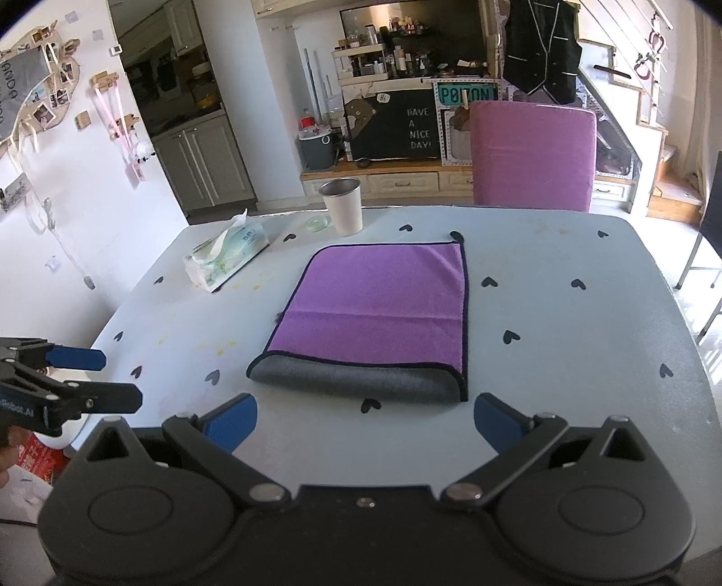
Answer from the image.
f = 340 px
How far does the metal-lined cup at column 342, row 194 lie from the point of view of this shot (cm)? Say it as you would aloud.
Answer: sixty-one centimetres
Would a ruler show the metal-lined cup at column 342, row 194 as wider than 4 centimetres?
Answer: yep
